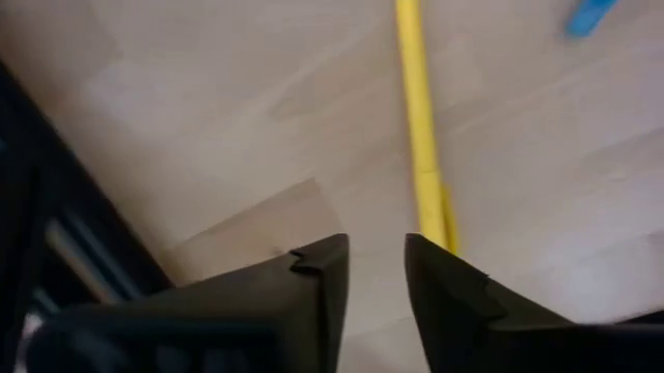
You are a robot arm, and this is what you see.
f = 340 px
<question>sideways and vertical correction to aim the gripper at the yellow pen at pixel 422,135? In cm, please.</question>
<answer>Right by 2.8 centimetres, up by 2.8 centimetres.</answer>
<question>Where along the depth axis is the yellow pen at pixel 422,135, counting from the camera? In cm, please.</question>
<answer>Roughly 14.5 centimetres.</answer>
